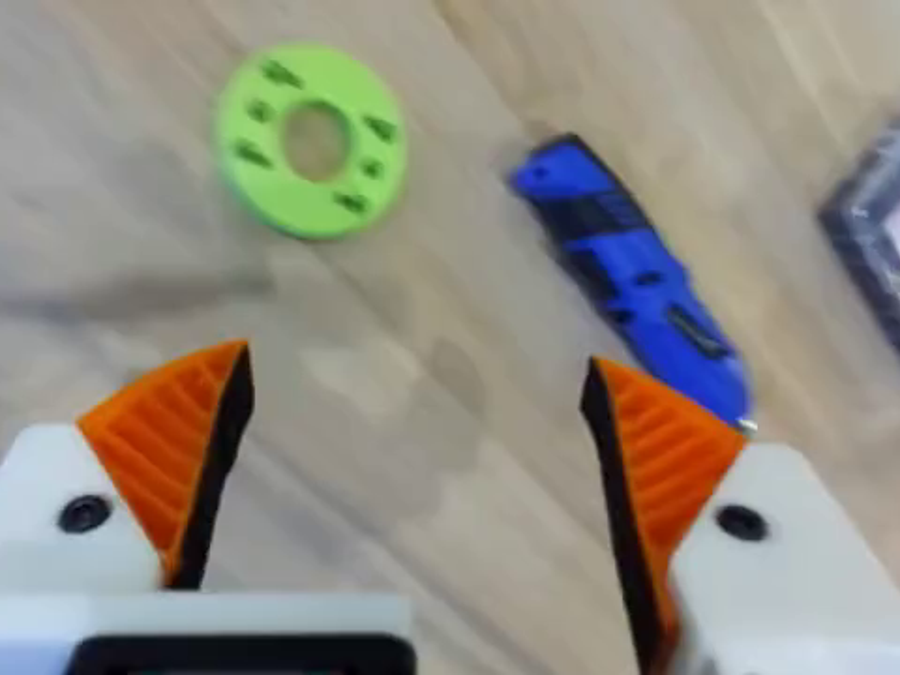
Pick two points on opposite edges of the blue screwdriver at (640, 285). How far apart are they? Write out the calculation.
Physical size ≈ 5.2 cm
Endpoints: (601, 315), (678, 258)
Apparent size = sqrt((678 - 601)^2 + (315 - 258)^2) = 96 px
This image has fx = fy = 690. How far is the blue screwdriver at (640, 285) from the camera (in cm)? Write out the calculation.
Depth = focal length * physical size / apparent size = 690 * 5.2 / 96 = 37.4 cm
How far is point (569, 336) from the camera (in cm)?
40.6
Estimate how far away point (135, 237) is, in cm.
31.9
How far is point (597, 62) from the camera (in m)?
0.396
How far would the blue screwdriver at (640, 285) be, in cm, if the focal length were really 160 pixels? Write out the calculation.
Depth = focal length * physical size / apparent size = 160 * 5.2 / 96 = 8.7 cm
